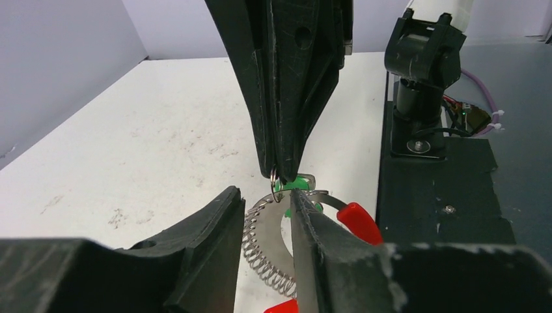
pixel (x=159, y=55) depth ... 90.1 cm
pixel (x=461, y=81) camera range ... 50.4 cm
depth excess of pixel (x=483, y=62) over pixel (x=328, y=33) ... 38.7 cm
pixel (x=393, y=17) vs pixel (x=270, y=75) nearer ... pixel (x=270, y=75)
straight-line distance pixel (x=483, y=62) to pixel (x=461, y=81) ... 8.4 cm
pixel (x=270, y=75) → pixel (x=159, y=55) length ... 89.5 cm
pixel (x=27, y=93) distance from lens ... 60.7 cm
